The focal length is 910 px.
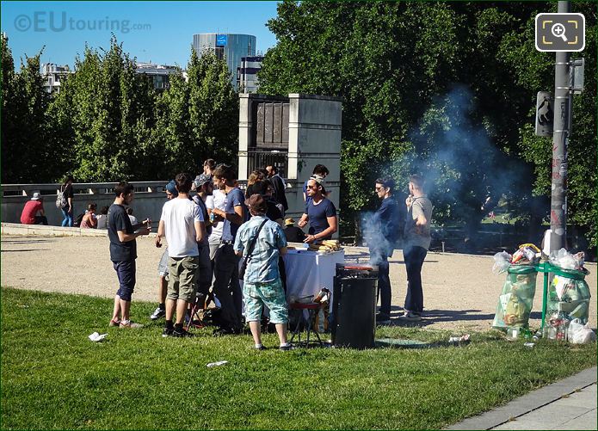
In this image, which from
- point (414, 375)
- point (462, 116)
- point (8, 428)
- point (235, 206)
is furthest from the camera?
point (462, 116)

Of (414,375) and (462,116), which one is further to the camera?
(462,116)

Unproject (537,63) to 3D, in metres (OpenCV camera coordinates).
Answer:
(8.51, -5.44, 32.44)

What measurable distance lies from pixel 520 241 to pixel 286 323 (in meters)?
39.4

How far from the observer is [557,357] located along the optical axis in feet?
31.1

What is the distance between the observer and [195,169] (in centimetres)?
4675

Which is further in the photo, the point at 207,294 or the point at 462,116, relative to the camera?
the point at 462,116

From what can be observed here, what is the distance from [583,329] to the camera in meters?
10.5

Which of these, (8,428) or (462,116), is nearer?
(8,428)

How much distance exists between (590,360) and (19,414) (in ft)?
18.7

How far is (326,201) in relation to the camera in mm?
11336

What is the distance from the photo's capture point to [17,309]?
11.9 metres

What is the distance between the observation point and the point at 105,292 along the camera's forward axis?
1366cm

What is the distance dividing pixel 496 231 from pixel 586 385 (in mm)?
46162

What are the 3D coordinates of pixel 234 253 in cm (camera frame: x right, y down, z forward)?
(-74, 43, 1043)

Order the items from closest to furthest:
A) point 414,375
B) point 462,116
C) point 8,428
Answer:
point 8,428, point 414,375, point 462,116

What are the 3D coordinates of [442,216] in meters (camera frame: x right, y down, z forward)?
(5.99, 0.04, 37.88)

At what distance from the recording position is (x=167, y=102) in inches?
1859

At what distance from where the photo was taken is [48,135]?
38.6m

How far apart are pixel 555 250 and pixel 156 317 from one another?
4.95 m

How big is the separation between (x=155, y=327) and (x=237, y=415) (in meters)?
3.80

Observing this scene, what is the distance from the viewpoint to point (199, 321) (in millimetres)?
11070

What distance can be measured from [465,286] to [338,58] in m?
24.4
